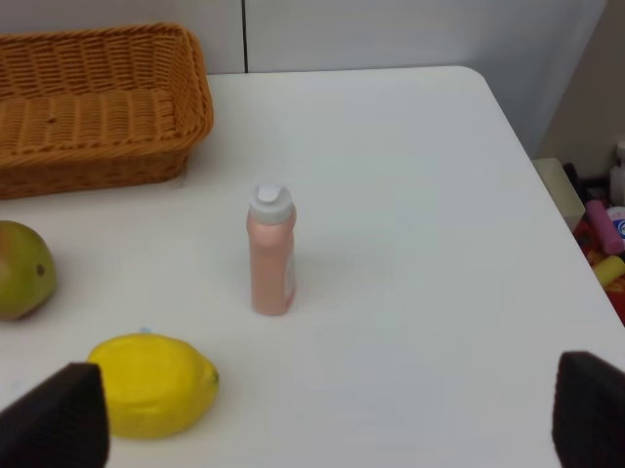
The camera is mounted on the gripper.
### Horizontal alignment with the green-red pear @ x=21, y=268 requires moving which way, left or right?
left

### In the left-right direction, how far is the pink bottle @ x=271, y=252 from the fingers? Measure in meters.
left 0.032 m

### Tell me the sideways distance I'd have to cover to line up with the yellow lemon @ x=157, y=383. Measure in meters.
left 0.096 m

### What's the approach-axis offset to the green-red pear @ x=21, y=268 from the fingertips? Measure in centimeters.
around 27.2 cm

